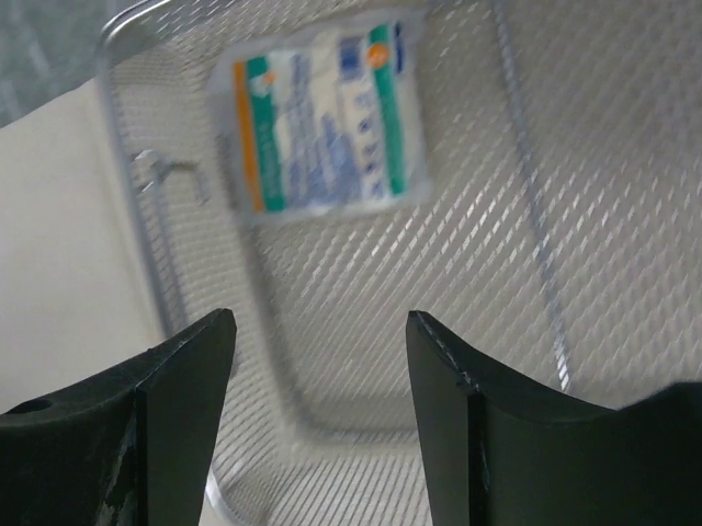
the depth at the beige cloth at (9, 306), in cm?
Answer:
36.4 cm.
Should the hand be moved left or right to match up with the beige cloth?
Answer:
Left.
